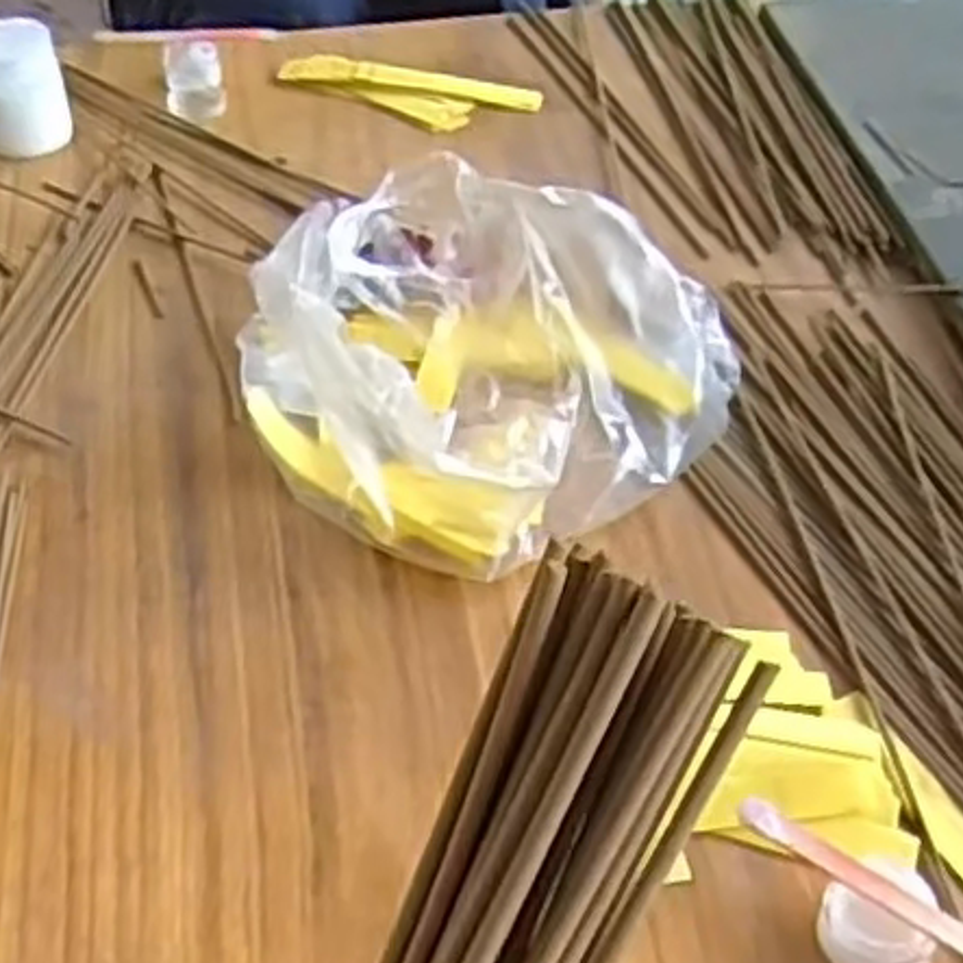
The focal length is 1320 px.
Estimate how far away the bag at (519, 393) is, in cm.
61.1
